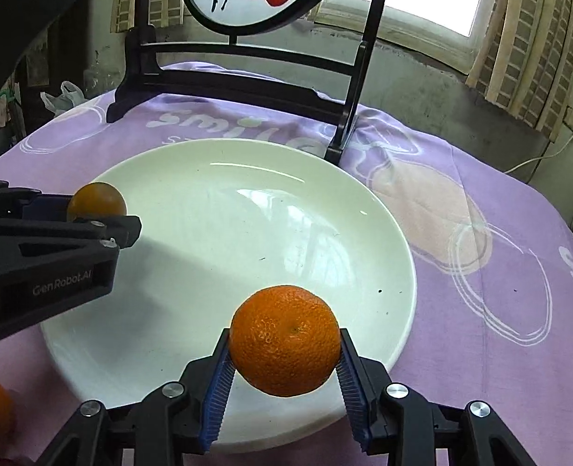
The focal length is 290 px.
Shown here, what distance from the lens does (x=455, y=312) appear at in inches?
7.52

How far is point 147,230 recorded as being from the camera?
0.668 ft

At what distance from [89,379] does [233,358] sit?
79 mm

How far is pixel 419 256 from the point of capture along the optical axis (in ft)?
0.755

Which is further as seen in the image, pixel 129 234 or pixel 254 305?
pixel 129 234

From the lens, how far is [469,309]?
194mm

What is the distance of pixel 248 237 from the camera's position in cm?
21.3

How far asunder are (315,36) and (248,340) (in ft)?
3.210

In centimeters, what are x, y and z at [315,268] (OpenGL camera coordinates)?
(2.0, -2.5, -19.9)

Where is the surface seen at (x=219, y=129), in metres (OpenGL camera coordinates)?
(-0.081, 0.127, -0.331)

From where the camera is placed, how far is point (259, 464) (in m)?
0.109

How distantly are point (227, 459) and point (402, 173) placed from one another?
0.321 meters

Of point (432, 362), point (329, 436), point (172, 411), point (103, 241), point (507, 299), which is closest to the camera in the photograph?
point (172, 411)

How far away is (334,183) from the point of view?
0.801ft

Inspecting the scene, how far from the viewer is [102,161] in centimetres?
26.4

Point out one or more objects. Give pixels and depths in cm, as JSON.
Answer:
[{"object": "bright pebbled orange", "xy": [284, 340], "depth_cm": 9.6}]

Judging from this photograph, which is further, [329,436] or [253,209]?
[253,209]

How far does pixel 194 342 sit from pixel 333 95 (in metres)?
0.948
